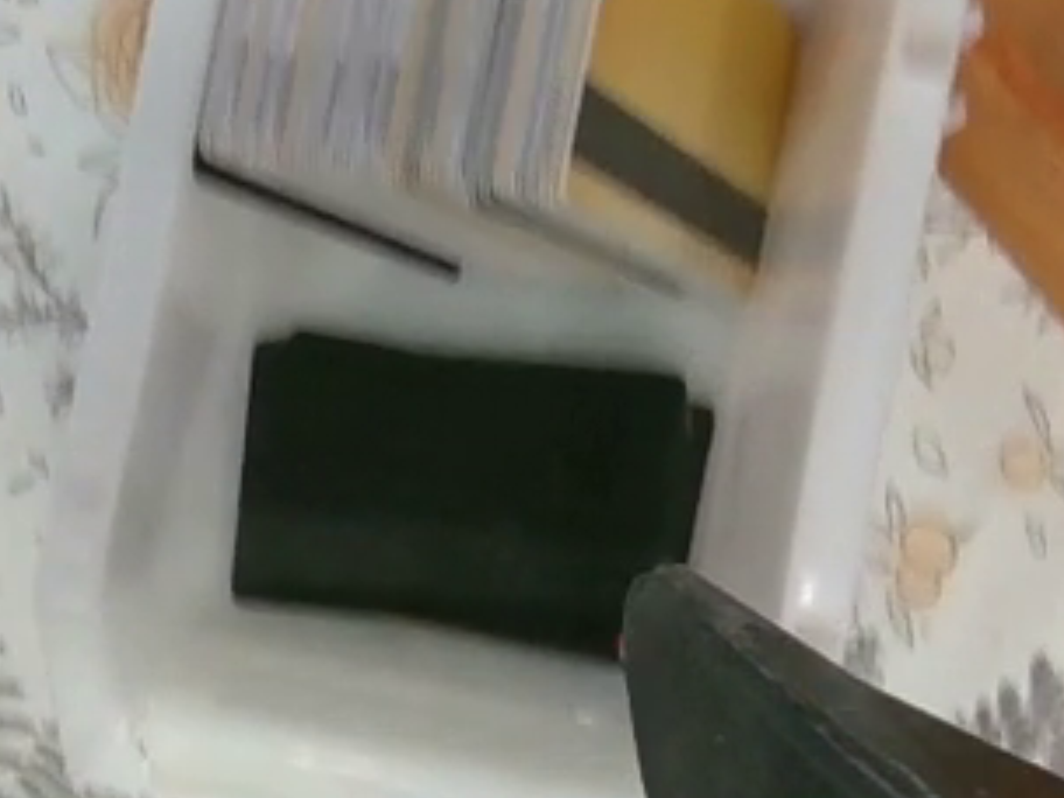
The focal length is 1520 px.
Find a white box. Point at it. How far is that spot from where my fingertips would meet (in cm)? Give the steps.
Where the fingertips would meet: at (303, 599), depth ≈ 14.9 cm
White box: at (425, 743), depth ≈ 26.5 cm
Ahead = object depth − fingertip depth = 26.5 − 14.9 = 11.6 cm
Right of the fingertips ≈ 2.1 cm
Down from the fingertips ≈ 4.0 cm
Distance = √(ahead² + right² + down²) = √(11.6² + 2.1² + 4.0²) = 12.4 cm
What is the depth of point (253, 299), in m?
0.303
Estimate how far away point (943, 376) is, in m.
0.294
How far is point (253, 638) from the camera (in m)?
0.300
